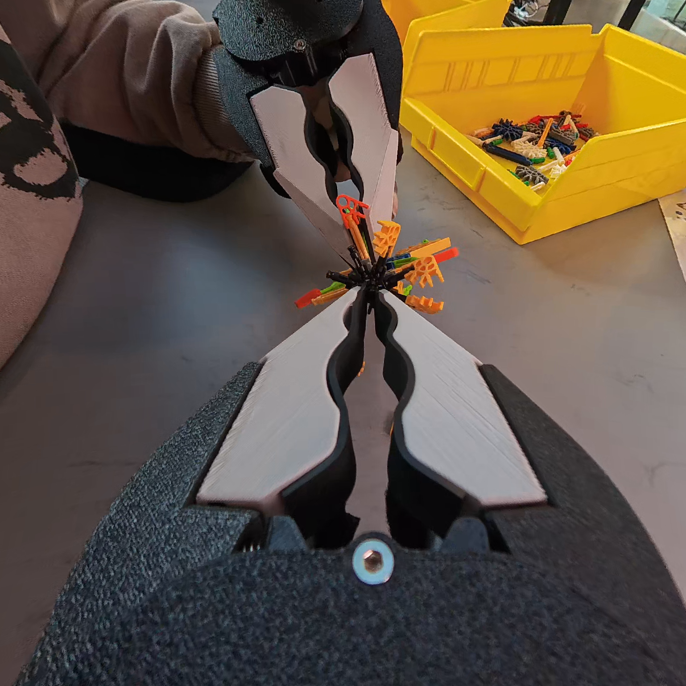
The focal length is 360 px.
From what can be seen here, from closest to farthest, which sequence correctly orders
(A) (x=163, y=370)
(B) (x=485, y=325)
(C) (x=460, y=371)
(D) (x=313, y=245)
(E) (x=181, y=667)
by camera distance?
(E) (x=181, y=667) → (C) (x=460, y=371) → (A) (x=163, y=370) → (B) (x=485, y=325) → (D) (x=313, y=245)

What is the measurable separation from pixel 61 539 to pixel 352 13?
0.28 meters

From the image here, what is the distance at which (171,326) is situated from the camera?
24.7 centimetres

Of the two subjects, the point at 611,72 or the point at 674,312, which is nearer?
the point at 674,312

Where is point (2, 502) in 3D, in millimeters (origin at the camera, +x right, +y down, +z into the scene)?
(-158, 74, 185)

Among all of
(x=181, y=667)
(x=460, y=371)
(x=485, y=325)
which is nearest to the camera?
(x=181, y=667)

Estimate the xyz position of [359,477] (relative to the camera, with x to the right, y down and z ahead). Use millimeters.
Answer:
(10, 72, 196)

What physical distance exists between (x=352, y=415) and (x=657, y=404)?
0.674 ft

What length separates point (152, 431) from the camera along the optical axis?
0.679 feet

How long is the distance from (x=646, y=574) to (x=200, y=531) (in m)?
0.07

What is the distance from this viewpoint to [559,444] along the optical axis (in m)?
0.07

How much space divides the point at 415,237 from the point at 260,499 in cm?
28.4

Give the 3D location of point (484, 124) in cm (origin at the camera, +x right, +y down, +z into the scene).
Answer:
(17.6, -27.0, 42.2)

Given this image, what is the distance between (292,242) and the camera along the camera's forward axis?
300mm

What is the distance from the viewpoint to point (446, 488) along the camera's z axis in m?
0.07

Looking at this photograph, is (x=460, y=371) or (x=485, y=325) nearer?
(x=460, y=371)

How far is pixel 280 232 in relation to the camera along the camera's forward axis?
0.31m

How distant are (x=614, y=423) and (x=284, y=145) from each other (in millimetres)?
252

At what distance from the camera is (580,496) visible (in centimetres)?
6.2

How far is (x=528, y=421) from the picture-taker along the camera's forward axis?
77 millimetres

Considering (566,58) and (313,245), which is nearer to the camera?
(313,245)

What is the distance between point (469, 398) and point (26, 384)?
24.8cm

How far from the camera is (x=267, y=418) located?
0.270 ft
